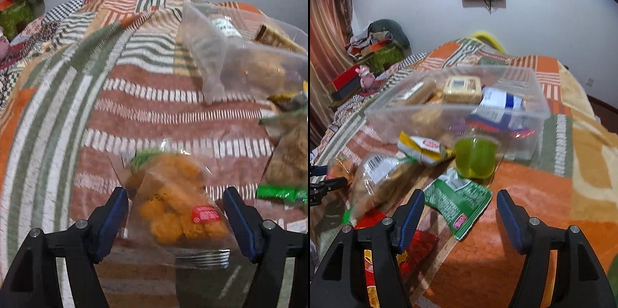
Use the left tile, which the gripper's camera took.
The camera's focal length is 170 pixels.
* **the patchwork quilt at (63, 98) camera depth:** 175 mm
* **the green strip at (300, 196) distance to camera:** 96 mm
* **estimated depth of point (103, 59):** 213 mm
